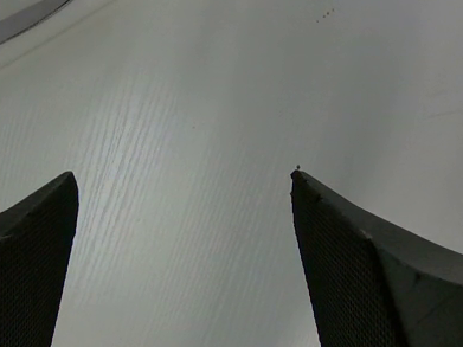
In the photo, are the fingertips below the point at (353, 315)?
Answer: No.
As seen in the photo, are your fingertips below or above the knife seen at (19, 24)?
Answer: Below.
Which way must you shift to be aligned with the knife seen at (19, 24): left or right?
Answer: Left.
